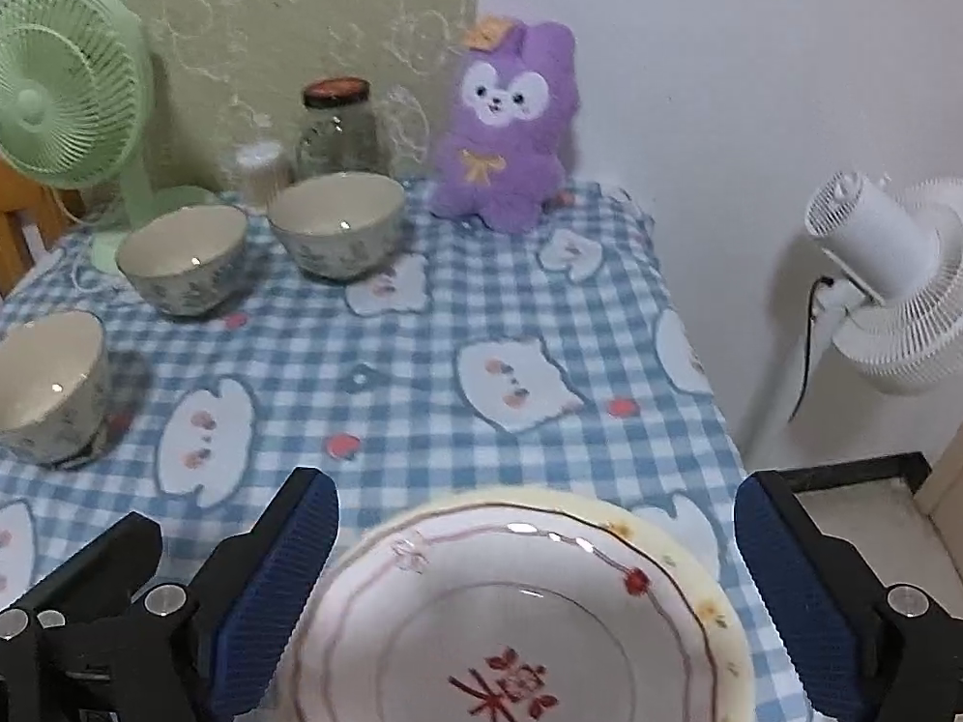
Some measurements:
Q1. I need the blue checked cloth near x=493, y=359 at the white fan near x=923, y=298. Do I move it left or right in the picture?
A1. right

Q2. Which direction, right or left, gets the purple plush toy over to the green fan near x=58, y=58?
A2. left

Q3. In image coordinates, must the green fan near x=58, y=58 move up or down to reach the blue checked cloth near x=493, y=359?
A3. down

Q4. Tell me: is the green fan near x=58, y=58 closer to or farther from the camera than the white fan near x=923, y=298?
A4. closer

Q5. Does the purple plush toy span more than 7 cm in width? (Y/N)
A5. Y

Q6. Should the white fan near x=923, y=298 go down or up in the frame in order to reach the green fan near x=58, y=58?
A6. up

